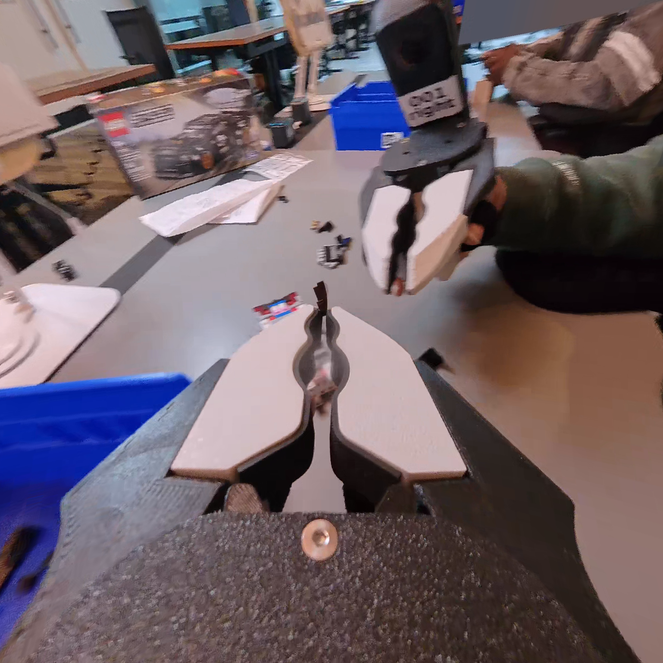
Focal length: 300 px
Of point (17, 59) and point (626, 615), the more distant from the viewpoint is point (17, 59).
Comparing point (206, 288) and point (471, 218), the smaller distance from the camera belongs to point (471, 218).
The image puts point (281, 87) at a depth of 367.1 centimetres.
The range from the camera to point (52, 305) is 35.9 centimetres.
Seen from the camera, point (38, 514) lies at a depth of 20.5 centimetres.
